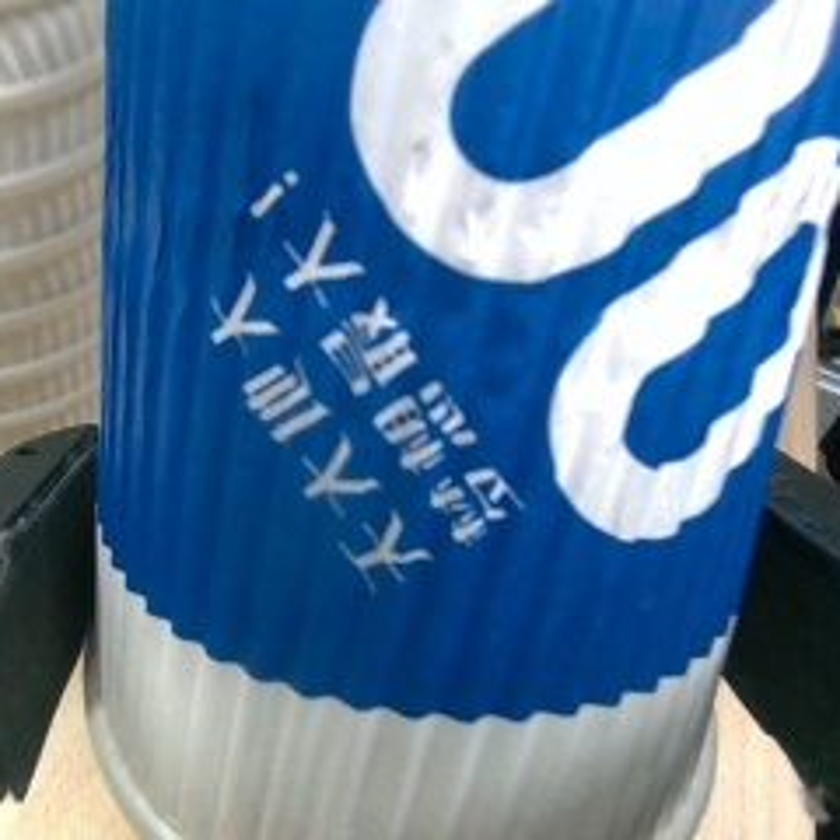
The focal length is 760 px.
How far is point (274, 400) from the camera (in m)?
0.05
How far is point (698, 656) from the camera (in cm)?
6.3
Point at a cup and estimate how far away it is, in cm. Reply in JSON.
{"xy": [470, 208], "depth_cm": 4.8}
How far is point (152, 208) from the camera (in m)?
0.06
